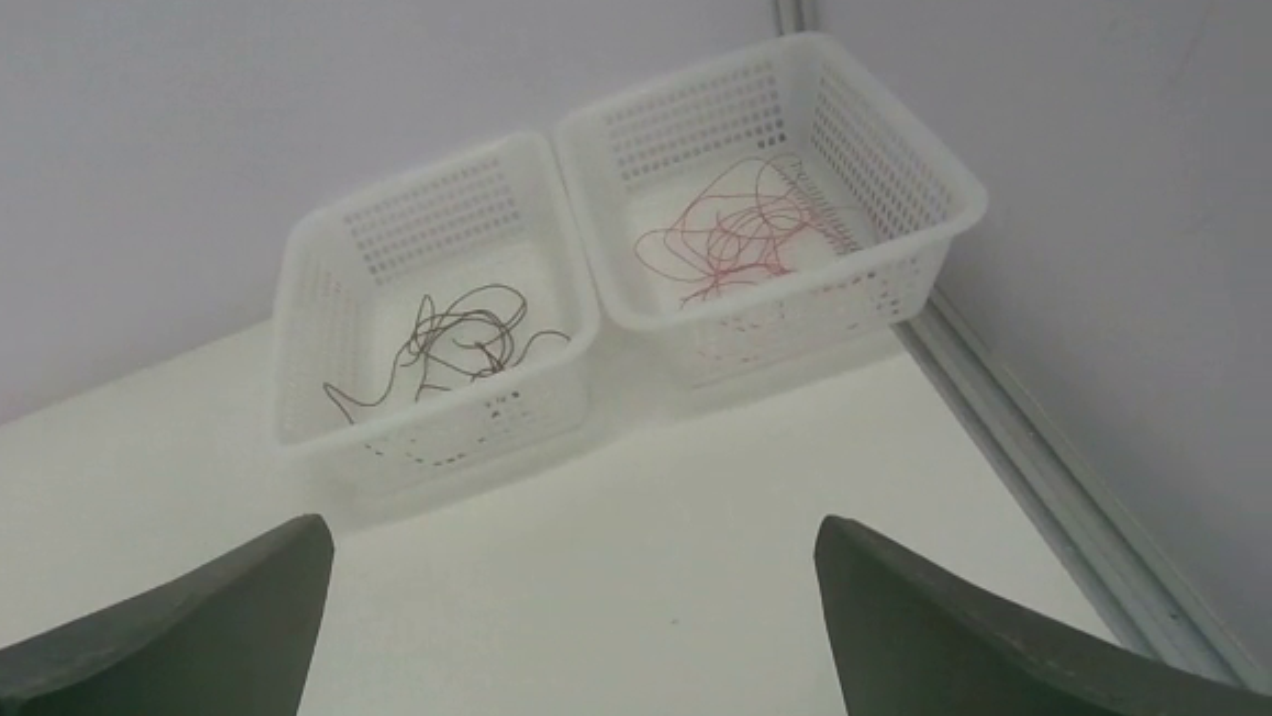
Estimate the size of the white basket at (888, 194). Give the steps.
Physical span: about 26.9 cm
Edge pixels: (592, 262), (944, 145)
Apparent span = sqrt((944 - 592)^2 + (262 - 145)^2) = 371 px
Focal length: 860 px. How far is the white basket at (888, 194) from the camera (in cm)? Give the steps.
Depth = focal length * physical span / apparent span = 860 * 26.9 / 371 = 62.4 cm
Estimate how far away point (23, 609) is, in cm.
74.5
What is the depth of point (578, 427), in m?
0.671
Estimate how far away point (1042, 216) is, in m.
0.524
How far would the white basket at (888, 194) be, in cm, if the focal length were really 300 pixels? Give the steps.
Depth = focal length * physical span / apparent span = 300 * 26.9 / 371 = 21.8 cm
